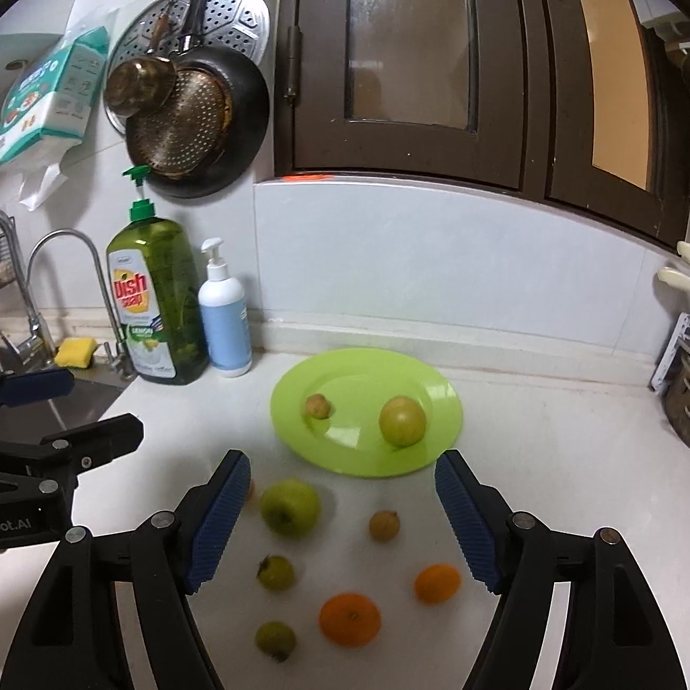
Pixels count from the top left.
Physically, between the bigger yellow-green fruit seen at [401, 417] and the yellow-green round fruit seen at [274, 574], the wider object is the bigger yellow-green fruit.
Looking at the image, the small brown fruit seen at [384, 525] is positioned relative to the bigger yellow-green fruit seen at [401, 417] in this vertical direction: down.
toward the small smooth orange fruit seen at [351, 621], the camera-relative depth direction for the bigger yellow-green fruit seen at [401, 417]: closer
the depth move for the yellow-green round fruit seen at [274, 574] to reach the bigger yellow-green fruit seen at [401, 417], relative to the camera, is farther
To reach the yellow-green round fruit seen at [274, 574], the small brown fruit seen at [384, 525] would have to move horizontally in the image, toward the left.
